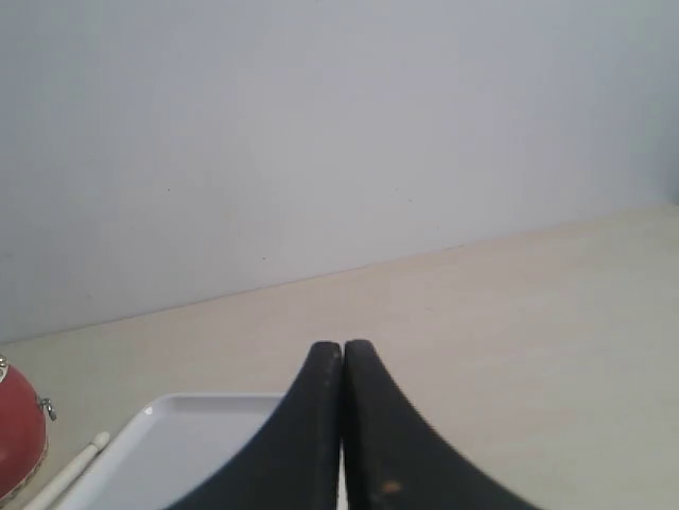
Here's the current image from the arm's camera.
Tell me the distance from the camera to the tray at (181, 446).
444 mm
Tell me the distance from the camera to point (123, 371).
589 mm
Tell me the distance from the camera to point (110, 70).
585 mm
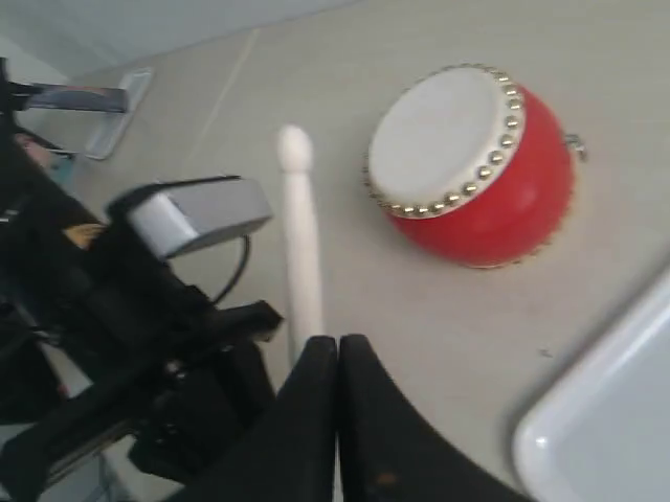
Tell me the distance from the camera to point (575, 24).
455 mm
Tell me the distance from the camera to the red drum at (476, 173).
309 mm
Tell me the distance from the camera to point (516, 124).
310 mm
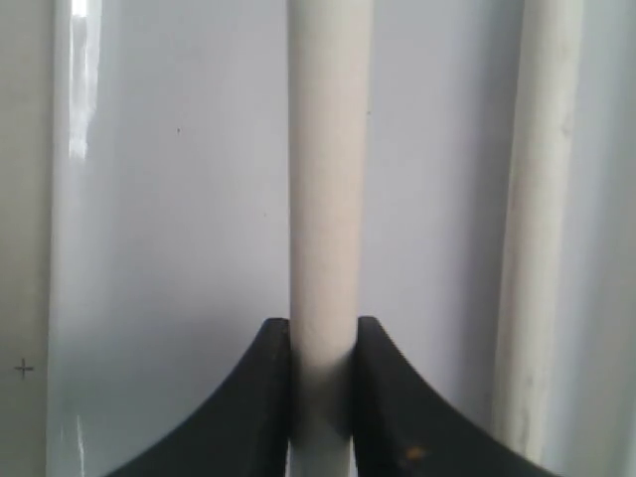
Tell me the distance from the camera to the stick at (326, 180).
84 mm
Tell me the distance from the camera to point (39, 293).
194 mm
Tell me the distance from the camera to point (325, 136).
82 mm
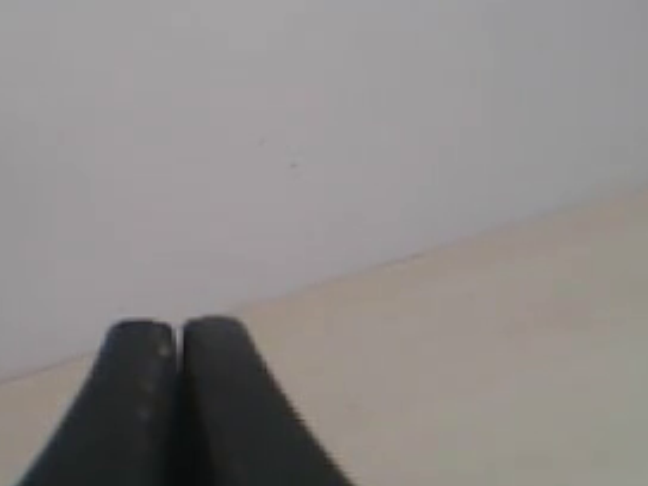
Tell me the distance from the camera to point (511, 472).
522 mm
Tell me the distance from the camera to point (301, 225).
709 mm
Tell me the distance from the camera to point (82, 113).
646 mm
